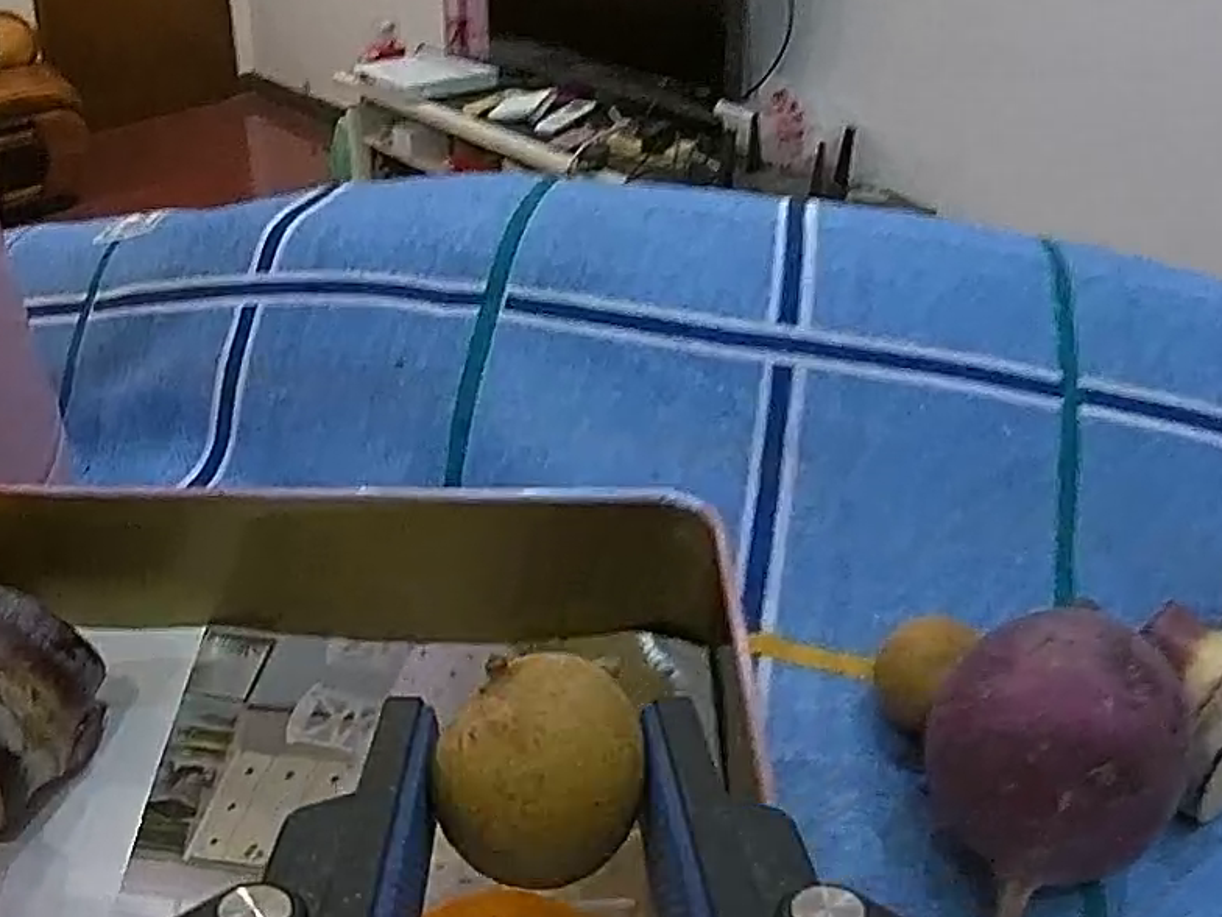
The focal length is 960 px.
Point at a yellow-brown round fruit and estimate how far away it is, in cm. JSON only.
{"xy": [538, 764], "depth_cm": 10.5}
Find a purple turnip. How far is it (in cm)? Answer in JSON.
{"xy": [1057, 772], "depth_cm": 13.5}
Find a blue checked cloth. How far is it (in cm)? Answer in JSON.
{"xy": [1143, 421], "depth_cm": 21.8}
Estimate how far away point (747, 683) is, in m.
0.143
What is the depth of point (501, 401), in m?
0.249
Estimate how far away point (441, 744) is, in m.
0.112
